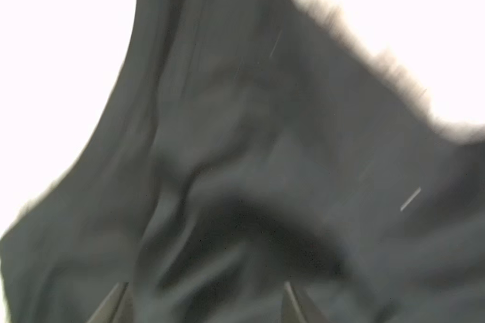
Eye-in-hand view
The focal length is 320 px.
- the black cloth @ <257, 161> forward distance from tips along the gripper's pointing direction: 10.7 cm
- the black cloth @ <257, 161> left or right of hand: right
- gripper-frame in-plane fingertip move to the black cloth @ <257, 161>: right by 3.5 cm / down by 2.7 cm
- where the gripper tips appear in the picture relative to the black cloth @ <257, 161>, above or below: below
